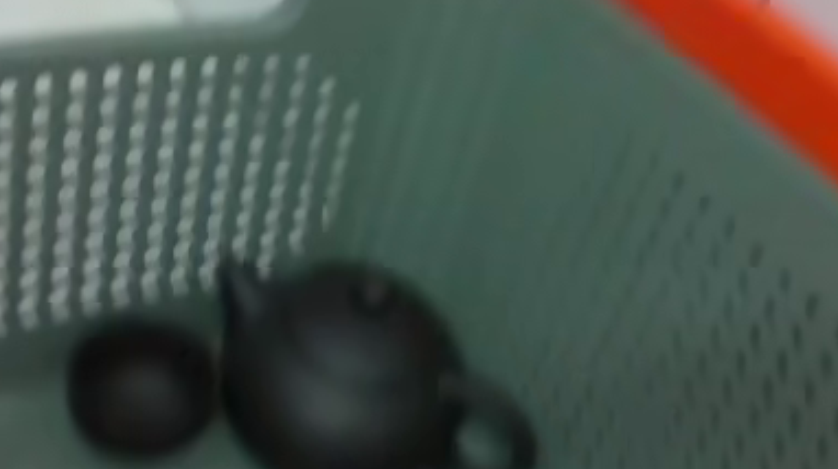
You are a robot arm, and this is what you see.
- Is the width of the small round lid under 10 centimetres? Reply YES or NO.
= YES
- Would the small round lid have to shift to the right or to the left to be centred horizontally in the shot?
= right
